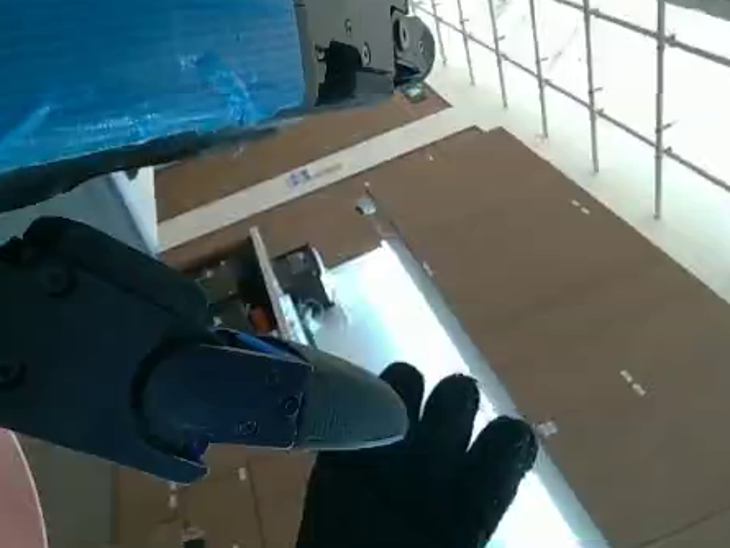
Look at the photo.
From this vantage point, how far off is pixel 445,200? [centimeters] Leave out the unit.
319.5
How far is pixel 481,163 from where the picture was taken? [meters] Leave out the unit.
3.365
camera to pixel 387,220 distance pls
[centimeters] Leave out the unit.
322.5
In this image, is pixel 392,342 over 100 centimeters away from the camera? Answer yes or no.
Yes.
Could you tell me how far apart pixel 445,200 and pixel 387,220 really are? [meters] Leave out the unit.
0.297
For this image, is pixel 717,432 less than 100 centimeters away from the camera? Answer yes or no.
No.
